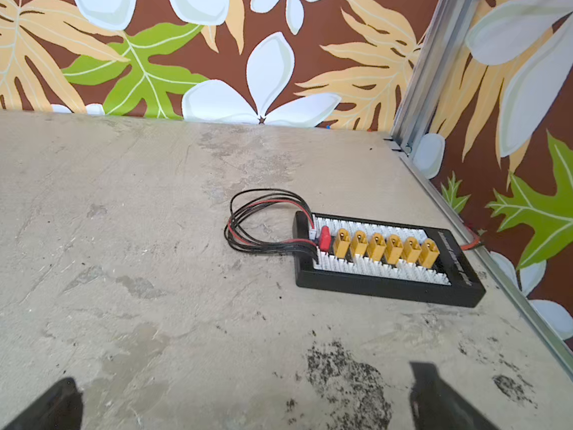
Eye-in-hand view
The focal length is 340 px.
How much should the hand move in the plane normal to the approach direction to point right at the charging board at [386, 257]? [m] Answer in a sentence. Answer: It's 0.112 m to the right and 0.070 m down in the gripper's frame.
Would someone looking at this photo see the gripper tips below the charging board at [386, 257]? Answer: Yes.
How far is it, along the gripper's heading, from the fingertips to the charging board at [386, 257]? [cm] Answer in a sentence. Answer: The charging board at [386, 257] lies ahead of the gripper tips, along the gripper axis, by 16.4 cm.
